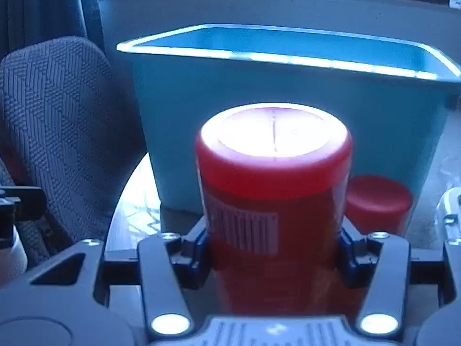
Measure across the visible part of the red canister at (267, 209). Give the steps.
Real size ≈ 3.8 cm
Edge pixels: (203, 209), (343, 209)
Size in pixels = 343 - 203 = 140 px
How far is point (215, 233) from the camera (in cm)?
9.6
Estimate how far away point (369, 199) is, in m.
0.214
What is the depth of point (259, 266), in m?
0.093
